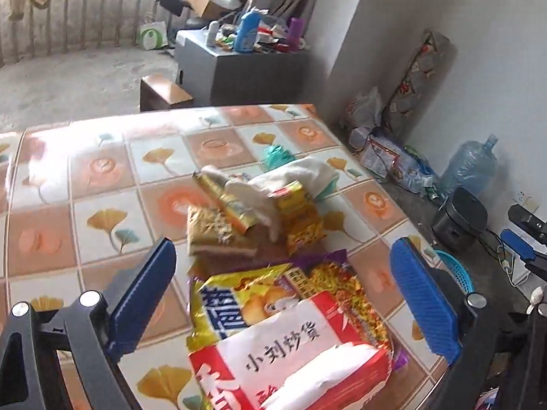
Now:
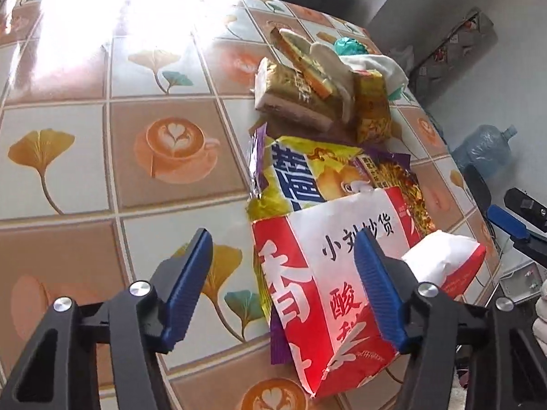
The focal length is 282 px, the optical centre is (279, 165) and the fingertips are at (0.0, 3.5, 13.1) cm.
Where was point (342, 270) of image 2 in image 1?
[266, 377]
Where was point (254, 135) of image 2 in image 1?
[189, 280]
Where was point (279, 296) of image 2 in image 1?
[216, 400]
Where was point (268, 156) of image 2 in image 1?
[198, 299]
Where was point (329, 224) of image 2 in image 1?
[251, 345]
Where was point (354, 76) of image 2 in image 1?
[273, 199]
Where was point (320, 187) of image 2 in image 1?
[245, 315]
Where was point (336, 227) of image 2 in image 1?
[258, 346]
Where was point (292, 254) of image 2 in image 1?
[222, 371]
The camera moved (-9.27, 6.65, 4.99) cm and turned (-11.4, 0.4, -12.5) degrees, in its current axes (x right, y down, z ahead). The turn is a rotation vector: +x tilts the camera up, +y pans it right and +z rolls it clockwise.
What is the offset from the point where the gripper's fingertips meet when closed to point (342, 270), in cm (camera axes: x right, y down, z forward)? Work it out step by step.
Match in image 1: (266, 377)
Lens distortion: too large to triangulate
Depth: about 18.0 cm
Right of the camera: about 4.4 cm
Down from the camera: about 7.1 cm
Offset = (right, down, depth) - fingertips = (4.4, 7.1, 18.0) - (0.0, 3.5, 13.1) = (4.4, 3.6, 4.9) cm
Would the fingertips close on that exact spot? no
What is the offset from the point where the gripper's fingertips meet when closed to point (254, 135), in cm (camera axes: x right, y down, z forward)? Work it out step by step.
Match in image 1: (189, 280)
Lens distortion: too large to triangulate
Depth: about 22.5 cm
Right of the camera = (x - centre x) * depth / focal length = (254 - 279) * 22.5 / 282 = -2.0 cm
Down from the camera = (y - centre y) * depth / focal length = (135 - 165) * 22.5 / 282 = -2.4 cm
Offset = (right, down, depth) - fingertips = (-2.0, -2.4, 22.5) - (0.0, 3.5, 13.1) = (-2.0, -5.9, 9.4) cm
Would the fingertips close on that exact spot? no
